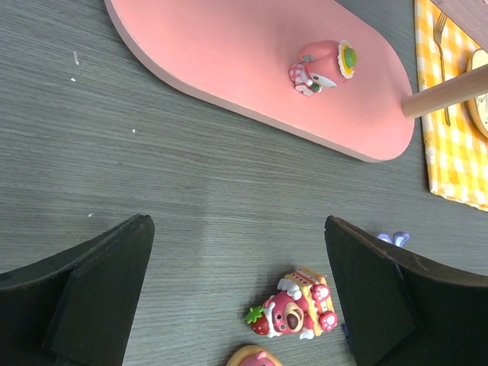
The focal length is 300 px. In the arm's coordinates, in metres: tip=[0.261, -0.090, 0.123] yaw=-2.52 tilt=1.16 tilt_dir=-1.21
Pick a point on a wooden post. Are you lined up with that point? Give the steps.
Wooden post: pixel (468, 85)
Going straight down, the gripper lands at: (169, 232)
Offset right in the image ≈ 0.294 m
Offset up in the image ≈ 0.163 m
Image right, in the arm's axes = (cos(yaw), sin(yaw)) = (cos(-2.52), sin(-2.52)) = (-0.813, -0.582)
Image up, in the arm's axes = (-sin(yaw), cos(yaw)) = (0.582, -0.813)
Move = offset right · image right + offset up · image up = 0.294 · (-0.813, -0.582) + 0.163 · (0.582, -0.813) = (-0.144, -0.304) m
Target = tip + move = (0.261, -0.090) + (-0.144, -0.304) = (0.117, -0.394) m
Length of the move = √((-0.144)² + (-0.304)²) = 0.336 m
Lined up (within 0.02 m)? 0.336 ≥ 0.02, so no
